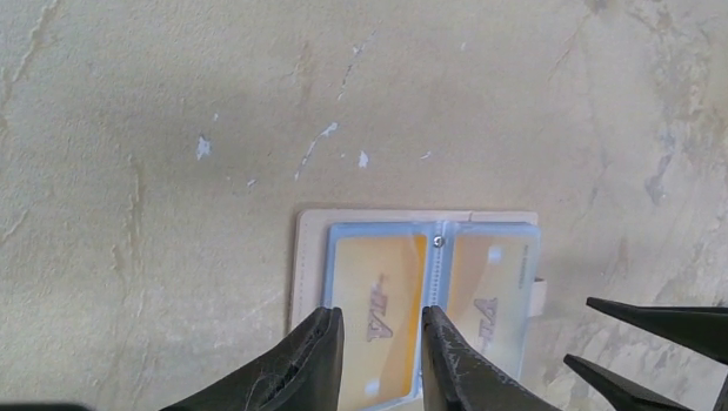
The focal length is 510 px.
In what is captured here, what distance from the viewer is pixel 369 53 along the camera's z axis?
229 mm

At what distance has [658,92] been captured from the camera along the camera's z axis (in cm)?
36.1

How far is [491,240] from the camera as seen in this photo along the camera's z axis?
280 mm

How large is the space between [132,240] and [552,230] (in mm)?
241

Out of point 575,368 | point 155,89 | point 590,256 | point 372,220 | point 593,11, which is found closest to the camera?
point 155,89

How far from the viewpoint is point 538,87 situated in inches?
11.41

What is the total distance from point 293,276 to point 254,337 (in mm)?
30

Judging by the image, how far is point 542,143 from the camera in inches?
11.78

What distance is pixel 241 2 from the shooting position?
0.647 feet

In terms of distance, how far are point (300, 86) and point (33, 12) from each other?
8.9cm

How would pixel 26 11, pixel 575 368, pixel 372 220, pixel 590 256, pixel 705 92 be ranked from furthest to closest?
1. pixel 705 92
2. pixel 590 256
3. pixel 575 368
4. pixel 372 220
5. pixel 26 11

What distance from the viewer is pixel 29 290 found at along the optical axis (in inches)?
6.80

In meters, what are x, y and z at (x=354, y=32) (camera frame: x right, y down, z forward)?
(-0.003, -0.074, 0.223)

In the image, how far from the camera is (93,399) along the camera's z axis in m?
0.186

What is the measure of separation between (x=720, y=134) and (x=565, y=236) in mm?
227

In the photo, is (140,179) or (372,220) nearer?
(140,179)

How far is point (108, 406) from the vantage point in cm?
19.0

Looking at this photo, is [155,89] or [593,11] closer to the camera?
[155,89]

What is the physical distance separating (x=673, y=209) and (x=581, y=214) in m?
0.130

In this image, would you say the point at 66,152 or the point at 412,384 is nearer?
the point at 66,152

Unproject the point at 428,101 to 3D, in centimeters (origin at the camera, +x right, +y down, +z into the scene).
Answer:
(3.2, -5.1, 24.9)

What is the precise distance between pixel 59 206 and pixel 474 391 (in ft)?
0.505

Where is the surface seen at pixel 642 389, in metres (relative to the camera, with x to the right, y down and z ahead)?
(0.147, 0.097, 0.249)
